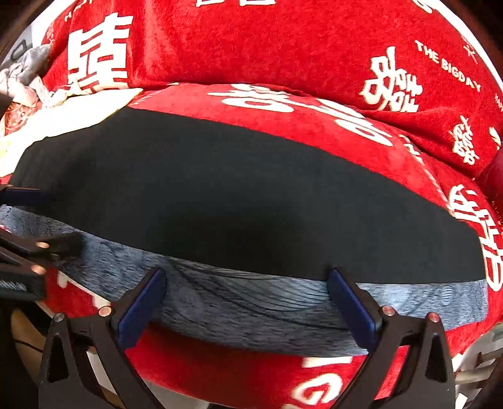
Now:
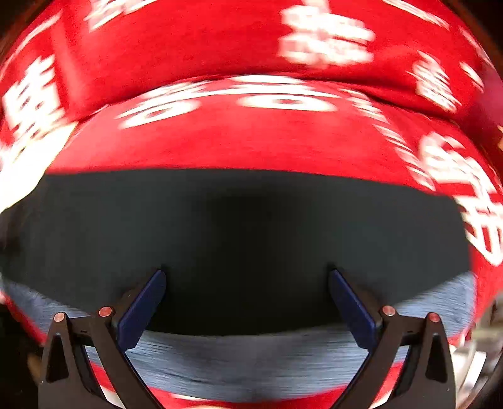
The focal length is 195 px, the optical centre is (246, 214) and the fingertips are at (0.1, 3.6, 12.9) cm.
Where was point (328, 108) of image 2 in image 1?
[390, 145]
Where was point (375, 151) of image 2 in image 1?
[423, 184]
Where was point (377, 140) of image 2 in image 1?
[423, 177]
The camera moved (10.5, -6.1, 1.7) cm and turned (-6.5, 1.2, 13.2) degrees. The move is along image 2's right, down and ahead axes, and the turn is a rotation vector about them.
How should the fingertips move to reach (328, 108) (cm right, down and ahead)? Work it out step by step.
Same point in image 1: (390, 145)
Lens distortion: too large to triangulate
Depth by eye ≈ 24.3 cm
Right of the camera ≈ 12.3 cm
Down from the camera ≈ -16.0 cm
Offset = (right, down, depth) − fingertips = (12.3, -16.0, 24.3) − (0.1, 3.6, 12.9) = (12.2, -19.6, 11.4) cm
Would closing now pinch that exact spot? no
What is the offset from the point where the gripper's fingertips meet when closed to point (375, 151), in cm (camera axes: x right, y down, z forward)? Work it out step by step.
Same point in image 1: (423, 184)
Lens distortion: too large to triangulate
Depth by eye ≈ 19.3 cm
Right of the camera ≈ 16.0 cm
Down from the camera ≈ -7.8 cm
Offset = (right, down, depth) − fingertips = (16.0, -7.8, 19.3) − (0.1, 3.6, 12.9) = (15.9, -11.4, 6.4) cm
Would closing now pinch that exact spot? no
